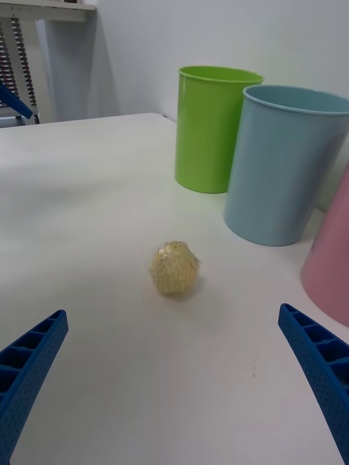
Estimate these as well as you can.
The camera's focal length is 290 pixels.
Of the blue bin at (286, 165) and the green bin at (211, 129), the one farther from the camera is the green bin.
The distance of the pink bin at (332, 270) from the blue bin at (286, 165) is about 14.9 cm.
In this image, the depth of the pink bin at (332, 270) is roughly 34.8 cm.
